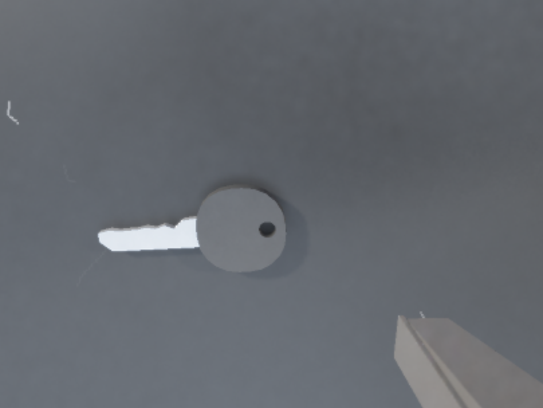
distance from camera to the key at (216, 230)? I need it in centimetres.
Answer:
13.5
Along the viewing direction, how far away is point (48, 63)? I need it in centimetres.
Answer:
12.5
point (205, 399) or point (362, 191) nearer to camera
Answer:
point (362, 191)
What depth does the camera see point (129, 218) at? I need it in centimetres.
Answer:
13.8
From this vantage point, how far off is point (377, 274)? I need it in centimetres.
Answer:
14.1
Between the key at (216, 230) and point (48, 63), what's the distance? I need it in centimetres.
Answer:
5.5
Straight-line distance, point (114, 235) to point (362, 191)? I need it in centimetres.
Answer:
6.0
Need depth of point (164, 31) from the camera. I need it in centimetres.
Answer:
12.3
